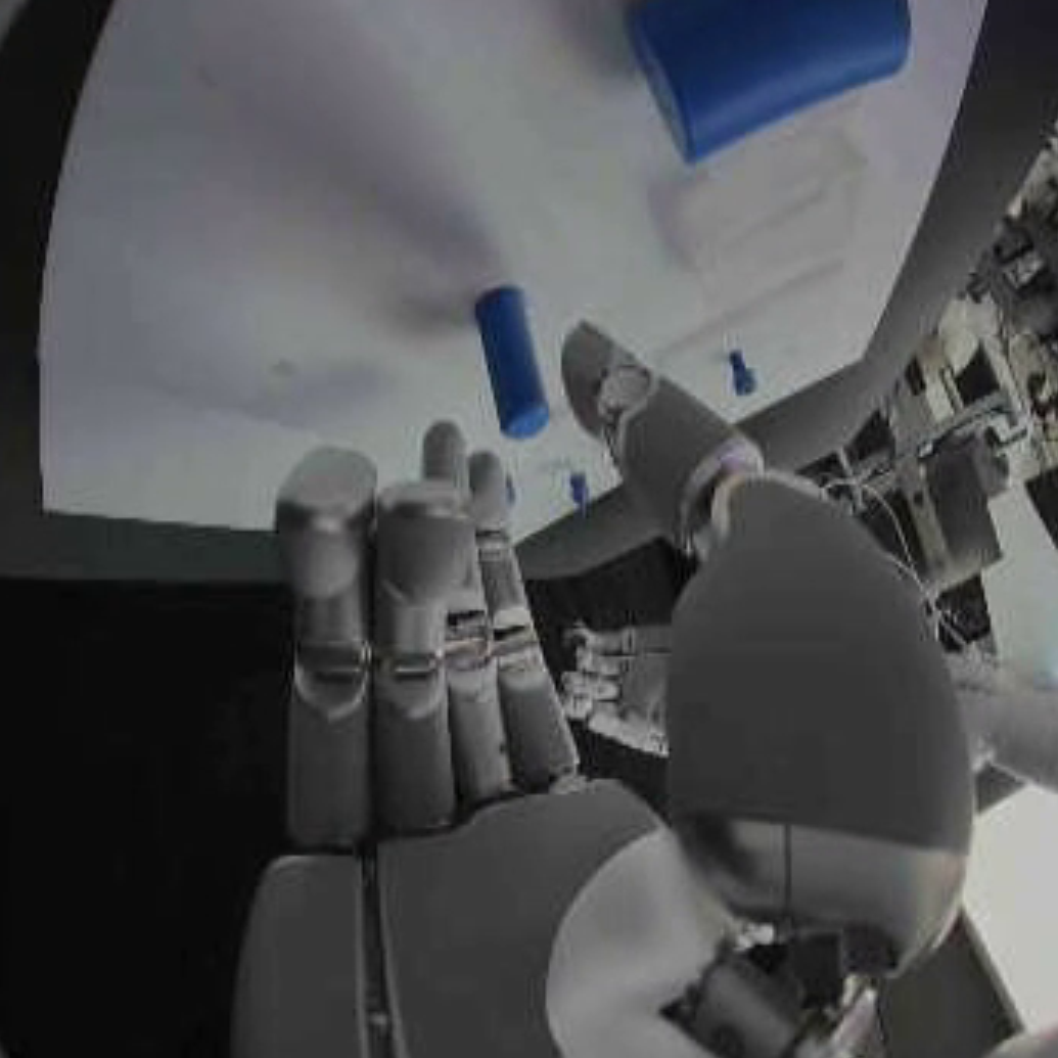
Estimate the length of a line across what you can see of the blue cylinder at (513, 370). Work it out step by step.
Physical size: about 4.2 cm
Endpoints: (496, 290), (528, 434)
Apparent size = sqrt((528 - 496)^2 + (434 - 290)^2) = 148 px
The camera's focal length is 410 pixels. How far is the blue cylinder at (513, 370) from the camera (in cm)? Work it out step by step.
Depth = focal length * physical size / apparent size = 410 * 4.2 / 148 = 11.6 cm
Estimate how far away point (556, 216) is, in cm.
11.4
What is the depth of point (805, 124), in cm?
9.8
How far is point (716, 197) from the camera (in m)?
0.123
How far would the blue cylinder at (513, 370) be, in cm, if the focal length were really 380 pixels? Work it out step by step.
Depth = focal length * physical size / apparent size = 380 * 4.2 / 148 = 10.8 cm
